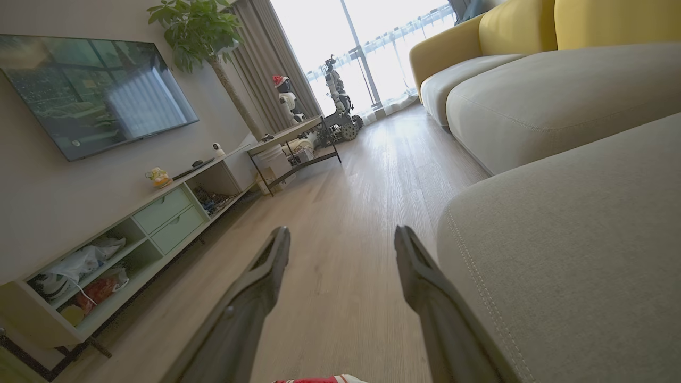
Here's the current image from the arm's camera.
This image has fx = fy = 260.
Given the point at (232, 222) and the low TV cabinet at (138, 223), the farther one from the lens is the point at (232, 222).
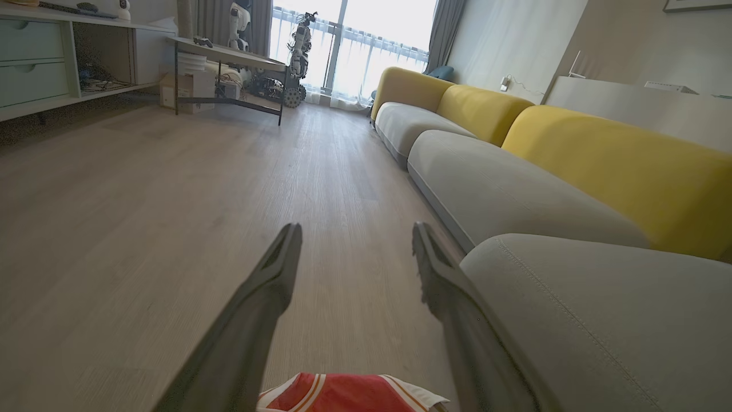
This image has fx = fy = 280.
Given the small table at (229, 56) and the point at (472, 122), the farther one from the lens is the point at (472, 122).
